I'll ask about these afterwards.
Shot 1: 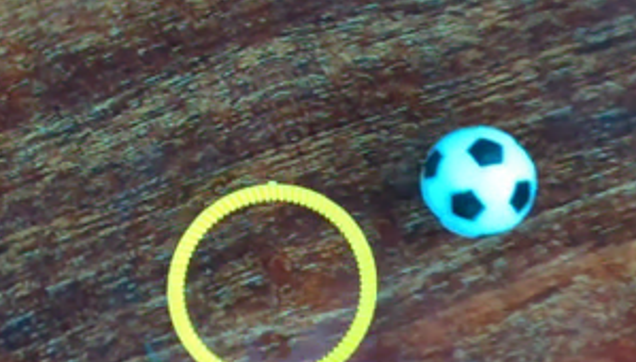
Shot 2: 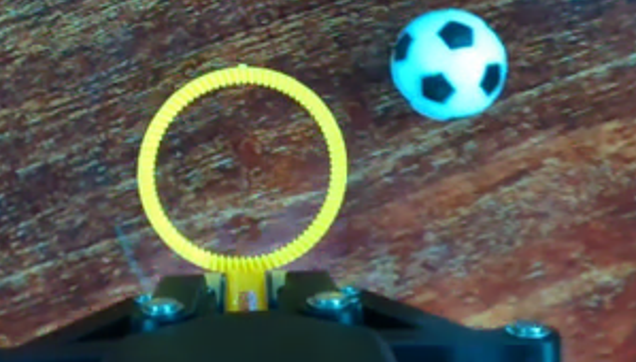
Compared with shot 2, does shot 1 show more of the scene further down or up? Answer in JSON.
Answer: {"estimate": "up"}
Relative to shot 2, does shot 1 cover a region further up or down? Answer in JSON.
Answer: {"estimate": "up"}
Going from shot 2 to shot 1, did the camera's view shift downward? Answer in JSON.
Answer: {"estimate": "no"}
